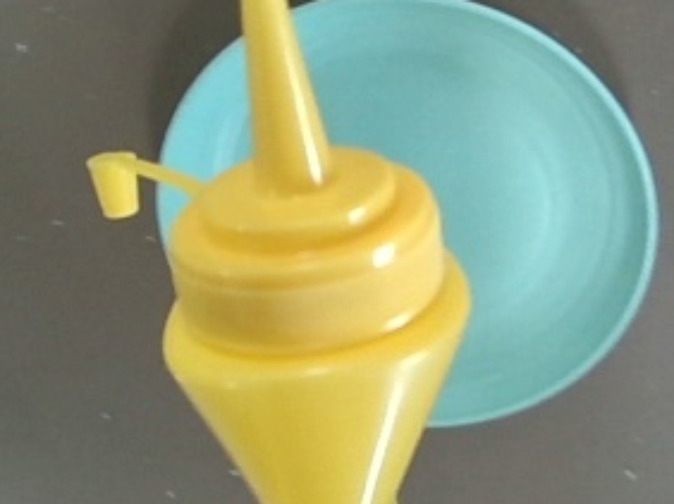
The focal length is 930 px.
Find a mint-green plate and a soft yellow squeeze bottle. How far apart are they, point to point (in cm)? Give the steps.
Mint-green plate: pixel (448, 84), depth: about 35.2 cm
Soft yellow squeeze bottle: pixel (321, 287), depth: about 11.6 cm
Difference across the image: about 6.7 cm
Depth difference = 35.2 - 11.6 = 23.6 cm
Straight-line distance = sqrt(difference across the image^2 + depth difference^2) = sqrt(6.7^2 + 23.6^2) = 24.5 cm
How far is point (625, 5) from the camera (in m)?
0.34
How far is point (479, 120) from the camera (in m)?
0.36
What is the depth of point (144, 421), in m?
0.47
